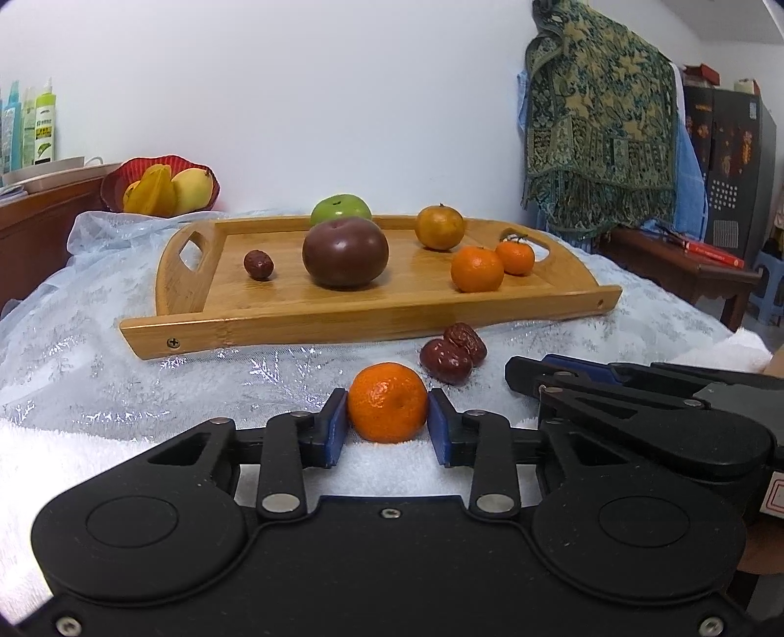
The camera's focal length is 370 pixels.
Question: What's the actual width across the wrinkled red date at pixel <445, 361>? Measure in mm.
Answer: 22

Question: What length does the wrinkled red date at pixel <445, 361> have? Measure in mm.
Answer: 31

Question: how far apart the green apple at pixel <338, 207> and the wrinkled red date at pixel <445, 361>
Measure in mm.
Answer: 185

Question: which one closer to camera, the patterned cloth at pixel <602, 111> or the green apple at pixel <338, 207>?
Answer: green apple

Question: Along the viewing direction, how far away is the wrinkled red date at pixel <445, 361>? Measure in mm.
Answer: 199

